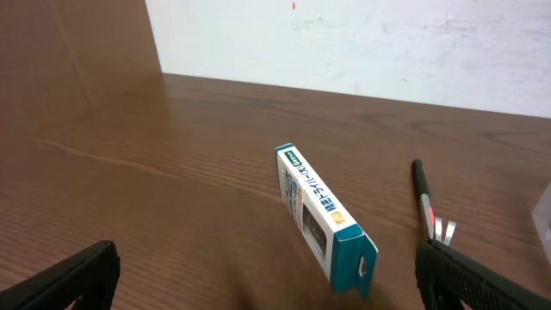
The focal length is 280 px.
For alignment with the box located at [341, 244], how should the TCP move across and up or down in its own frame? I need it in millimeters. 48 right, then 78 down
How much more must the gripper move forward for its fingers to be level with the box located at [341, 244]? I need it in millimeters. 85
